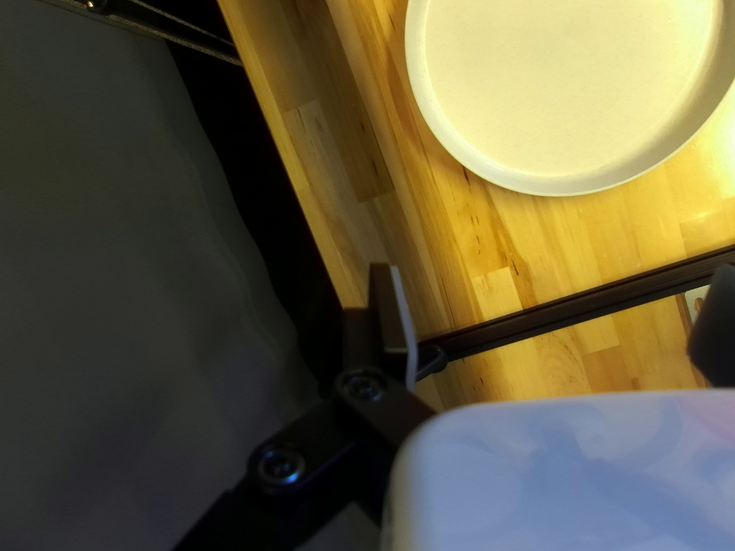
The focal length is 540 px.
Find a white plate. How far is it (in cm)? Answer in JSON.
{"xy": [570, 86], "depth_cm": 43.0}
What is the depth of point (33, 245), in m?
0.389
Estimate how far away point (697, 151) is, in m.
0.435
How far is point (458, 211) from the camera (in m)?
0.475
